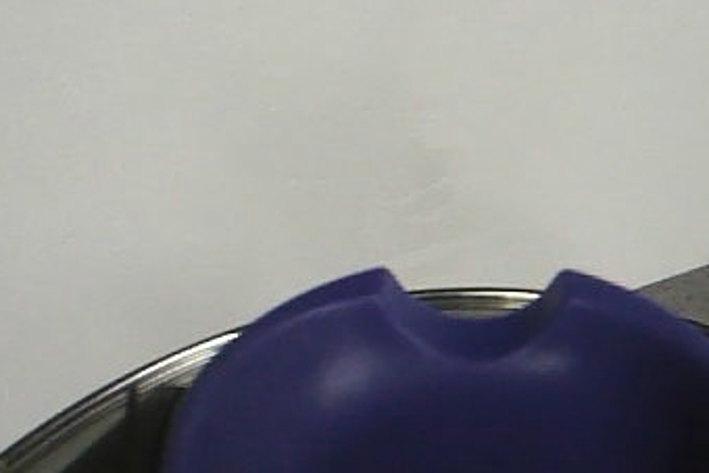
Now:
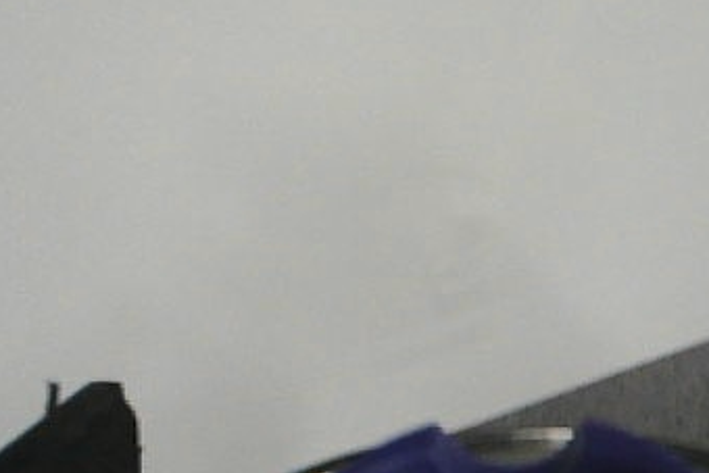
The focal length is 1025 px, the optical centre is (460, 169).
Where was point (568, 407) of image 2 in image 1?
hidden
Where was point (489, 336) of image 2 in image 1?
[463, 268]
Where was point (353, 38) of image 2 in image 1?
out of view
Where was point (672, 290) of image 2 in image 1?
[649, 224]
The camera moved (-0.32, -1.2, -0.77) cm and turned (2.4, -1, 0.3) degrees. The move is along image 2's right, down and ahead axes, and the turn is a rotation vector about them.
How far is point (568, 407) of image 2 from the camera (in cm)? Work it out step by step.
In image 1: hidden, so can't triangulate
Depth by eye ~ 46.9 cm
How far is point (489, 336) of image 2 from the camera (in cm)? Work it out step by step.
In image 1: (463, 268)
Lens distortion: small
With the camera's turn undone = (463, 268) rotated by (-2.4, 1, -0.3) degrees = (482, 311)
Disparity in y = 311 - 336 = -25 px
Pixels from centre = 311 - 169 = 142 px
Depth = (focal length * move down - pixels from centre * move ahead) / disparity = (1025 * (-1.2) - 142 * (-0.77)) / (-25) = (-1230 - (-109.34)) / (-25) = -1120.66 / (-25) = 44.8 cm
